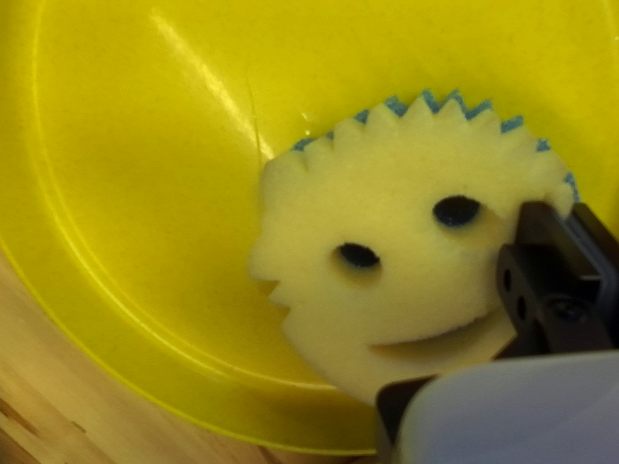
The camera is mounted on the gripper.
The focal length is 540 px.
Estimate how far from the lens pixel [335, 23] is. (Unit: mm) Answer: 185 millimeters
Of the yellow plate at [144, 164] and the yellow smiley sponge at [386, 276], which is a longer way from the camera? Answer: The yellow plate
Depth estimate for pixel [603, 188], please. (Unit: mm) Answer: 182 millimeters
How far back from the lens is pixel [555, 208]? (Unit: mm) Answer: 142 millimeters
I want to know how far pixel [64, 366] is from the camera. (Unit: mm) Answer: 259 millimeters
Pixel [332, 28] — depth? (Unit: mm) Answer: 186 millimeters
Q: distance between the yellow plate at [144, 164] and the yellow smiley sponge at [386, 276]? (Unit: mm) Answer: 109 millimeters
